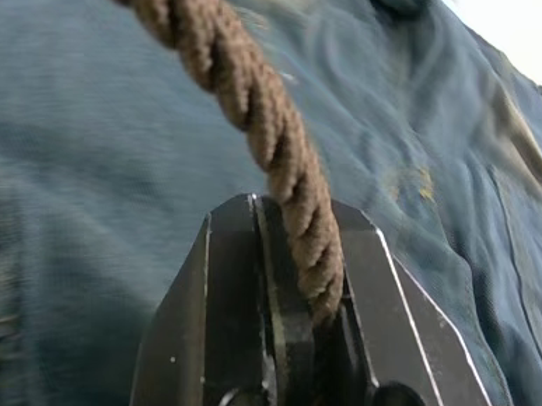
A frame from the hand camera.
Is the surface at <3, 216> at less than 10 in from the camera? Yes
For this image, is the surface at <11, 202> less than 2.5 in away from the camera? No
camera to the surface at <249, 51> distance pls About 2.5 in
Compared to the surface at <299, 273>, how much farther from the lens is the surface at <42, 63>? About 4.4 in
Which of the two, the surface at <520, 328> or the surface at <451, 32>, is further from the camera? The surface at <451, 32>
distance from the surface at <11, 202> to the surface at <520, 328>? About 8.7 in
